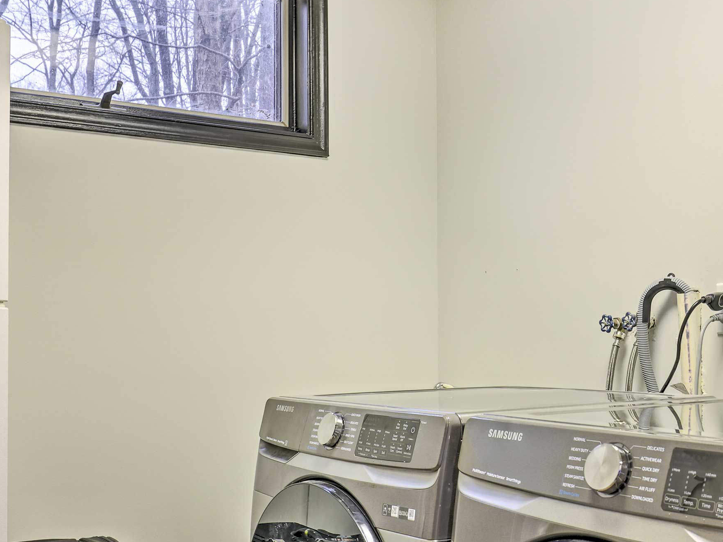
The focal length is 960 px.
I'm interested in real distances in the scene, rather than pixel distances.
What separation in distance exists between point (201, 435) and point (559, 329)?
98 centimetres

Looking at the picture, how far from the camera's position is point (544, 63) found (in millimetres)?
2550

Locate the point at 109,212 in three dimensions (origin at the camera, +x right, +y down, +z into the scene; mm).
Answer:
(-626, -140, 2451)

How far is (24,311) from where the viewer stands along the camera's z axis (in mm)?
2327

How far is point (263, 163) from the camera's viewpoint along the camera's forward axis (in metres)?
2.67

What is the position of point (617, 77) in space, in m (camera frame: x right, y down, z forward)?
(0.62, -0.46, 2.32)

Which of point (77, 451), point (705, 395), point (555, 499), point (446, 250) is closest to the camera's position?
point (555, 499)

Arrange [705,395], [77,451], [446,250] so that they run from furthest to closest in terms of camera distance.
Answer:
1. [446,250]
2. [77,451]
3. [705,395]

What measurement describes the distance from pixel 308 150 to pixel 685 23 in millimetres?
1070

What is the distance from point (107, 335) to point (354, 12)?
3.84ft

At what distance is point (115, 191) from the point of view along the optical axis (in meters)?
2.46

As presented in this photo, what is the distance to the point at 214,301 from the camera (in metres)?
2.58

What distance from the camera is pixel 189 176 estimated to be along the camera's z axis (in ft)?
8.43

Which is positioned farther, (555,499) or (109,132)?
(109,132)

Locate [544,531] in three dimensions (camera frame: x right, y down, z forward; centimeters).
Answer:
(25, 35, 125)

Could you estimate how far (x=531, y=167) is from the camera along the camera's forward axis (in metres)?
2.57

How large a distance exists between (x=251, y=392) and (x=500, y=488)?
135 cm

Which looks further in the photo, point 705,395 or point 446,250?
point 446,250

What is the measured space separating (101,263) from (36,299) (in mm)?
178

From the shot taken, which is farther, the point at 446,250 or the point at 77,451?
the point at 446,250

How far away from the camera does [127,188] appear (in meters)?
2.48

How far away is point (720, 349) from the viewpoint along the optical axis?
6.58 ft

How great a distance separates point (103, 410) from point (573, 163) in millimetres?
1331
